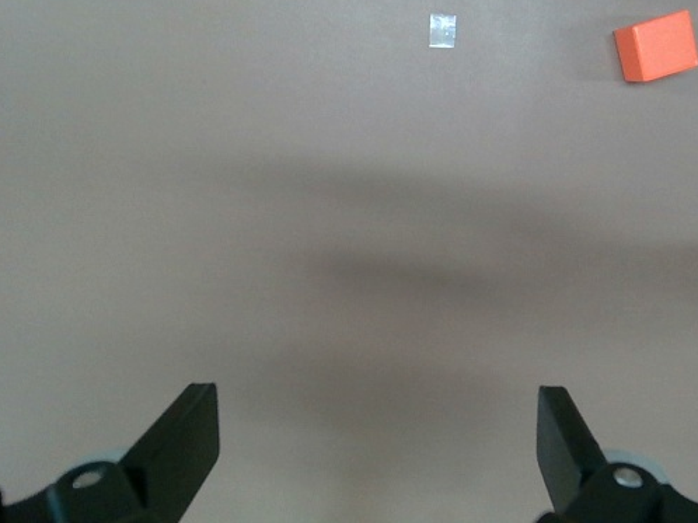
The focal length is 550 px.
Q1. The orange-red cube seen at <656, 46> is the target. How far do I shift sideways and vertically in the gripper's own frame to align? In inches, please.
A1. right 8.7, then up 6.3

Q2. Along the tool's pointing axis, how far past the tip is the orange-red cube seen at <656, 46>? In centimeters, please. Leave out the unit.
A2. 32.0

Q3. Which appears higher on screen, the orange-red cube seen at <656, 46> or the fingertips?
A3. the orange-red cube seen at <656, 46>

